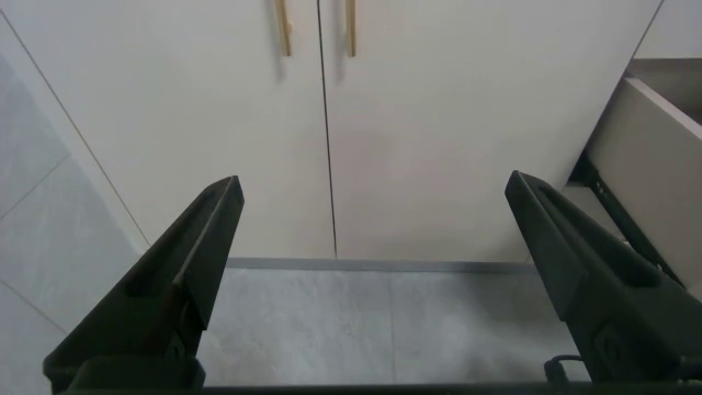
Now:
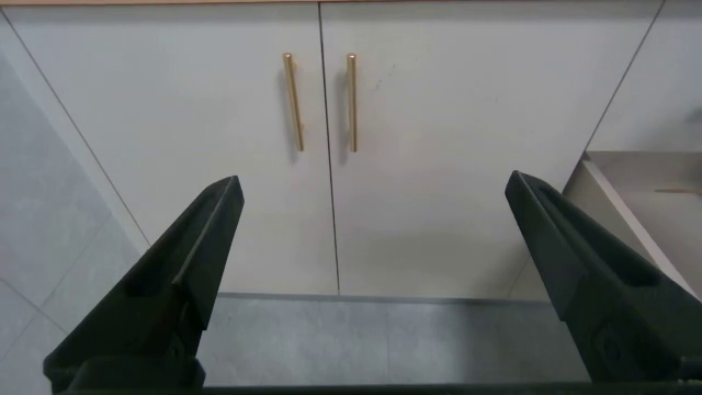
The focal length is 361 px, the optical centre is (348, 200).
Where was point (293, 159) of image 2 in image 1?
[280, 76]
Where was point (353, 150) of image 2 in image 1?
[351, 55]
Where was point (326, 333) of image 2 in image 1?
[322, 303]
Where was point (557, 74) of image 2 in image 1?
out of view
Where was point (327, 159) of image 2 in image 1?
[320, 76]
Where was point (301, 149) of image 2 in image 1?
[288, 55]
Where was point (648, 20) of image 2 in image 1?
out of view
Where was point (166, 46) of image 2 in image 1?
out of view
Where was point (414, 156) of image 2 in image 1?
[423, 71]
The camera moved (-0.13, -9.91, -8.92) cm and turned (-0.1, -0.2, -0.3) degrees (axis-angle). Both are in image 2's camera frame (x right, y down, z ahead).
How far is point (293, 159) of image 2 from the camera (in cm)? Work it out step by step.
In image 1: (280, 76)
Lens distortion: small
Corrected for the turn = (280, 76) rotated by (0.1, 0.2, 0.3) degrees = (282, 75)
Shift in y = 75 - 159 = -84 px
Pixels from centre = 75 - 200 = -125 px
Depth = (focal length × move down - pixels from centre × move ahead) / shift = (361 × (-9.91) - (-125) × (-8.92)) / (-84) = (-3577.51 - 1115) / (-84) = -4692.51 / (-84) = 55.9 cm
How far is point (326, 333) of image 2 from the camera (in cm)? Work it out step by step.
In image 1: (322, 303)
Lens distortion: small
Corrected for the turn = (322, 303) rotated by (0.1, 0.2, 0.3) degrees = (323, 302)
Shift in y = 302 - 333 = -31 px
Pixels from centre = 302 - 200 = 102 px
Depth = (focal length × move down - pixels from centre × move ahead) / shift = (361 × (-9.91) - 102 × (-8.92)) / (-31) = (-3577.51 - (-909.84)) / (-31) = -2667.67 / (-31) = 86.1 cm
